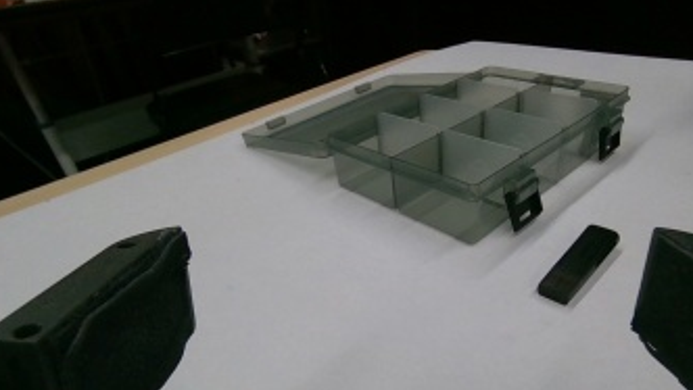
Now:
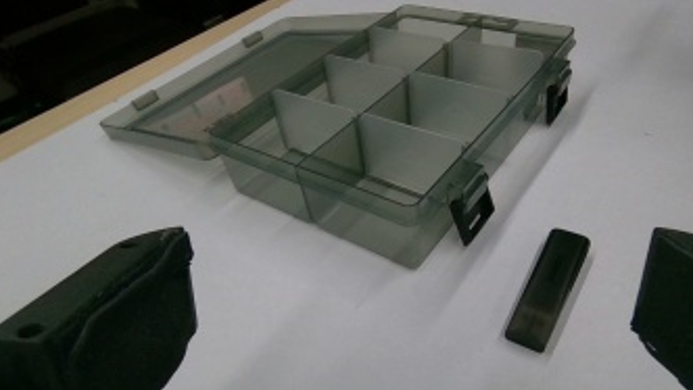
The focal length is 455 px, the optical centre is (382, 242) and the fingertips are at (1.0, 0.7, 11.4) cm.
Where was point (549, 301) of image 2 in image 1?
[577, 269]
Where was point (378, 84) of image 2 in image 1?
[460, 114]
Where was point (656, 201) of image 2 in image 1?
[686, 218]
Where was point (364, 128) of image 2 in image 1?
[445, 140]
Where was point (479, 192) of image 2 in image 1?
[530, 190]
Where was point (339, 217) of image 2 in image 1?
[420, 206]
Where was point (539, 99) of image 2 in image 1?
[594, 141]
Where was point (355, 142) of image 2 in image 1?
[437, 152]
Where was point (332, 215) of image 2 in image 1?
[415, 204]
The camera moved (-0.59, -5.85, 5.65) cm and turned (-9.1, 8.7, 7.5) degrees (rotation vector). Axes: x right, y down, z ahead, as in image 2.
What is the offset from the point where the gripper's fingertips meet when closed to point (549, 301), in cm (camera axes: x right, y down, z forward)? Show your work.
In image 1: (577, 269)
Lens distortion: small
Corrected for the turn = (577, 269) rotated by (9.1, -8.7, -7.5) degrees = (498, 177)
Disparity in y = 177 - 301 = -124 px
Pixels from centre = 177 - 242 = -65 px
Depth = (focal length * move down - pixels from centre * move ahead) / disparity = (455 * (-5.85) - (-65) * 5.65) / (-124) = (-2661.75 - (-367.25)) / (-124) = -2294.5 / (-124) = 18.5 cm
Right of the camera = (x - centre x) * depth / focal length = (549 - 382) * 18.5 / 455 = 6.8 cm
Down from the camera = (y - centre y) * depth / focal length = (301 - 242) * 18.5 / 455 = 2.4 cm
From the fingertips = (right, down, depth) - fingertips = (6.8, 2.4, 18.5) - (1.0, 0.7, 11.4) = (5.8, 1.7, 7.1) cm
Between the fingers? no
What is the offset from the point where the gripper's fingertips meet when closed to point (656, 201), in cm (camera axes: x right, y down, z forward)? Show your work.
In image 1: (686, 218)
Lens distortion: small
Corrected for the turn = (686, 218) rotated by (9.1, -8.7, -7.5) degrees = (591, 116)
Disparity in y = 116 - 201 = -85 px
Pixels from centre = 116 - 242 = -126 px
Depth = (focal length * move down - pixels from centre * move ahead) / disparity = (455 * (-5.85) - (-126) * 5.65) / (-85) = (-2661.75 - (-711.9)) / (-85) = -1949.85 / (-85) = 22.9 cm
Right of the camera = (x - centre x) * depth / focal length = (656 - 382) * 22.9 / 455 = 13.8 cm
Down from the camera = (y - centre y) * depth / focal length = (201 - 242) * 22.9 / 455 = -2.1 cm
From the fingertips = (right, down, depth) - fingertips = (13.8, -2.1, 22.9) - (1.0, 0.7, 11.4) = (12.8, -2.8, 11.5) cm
Between the fingers? no
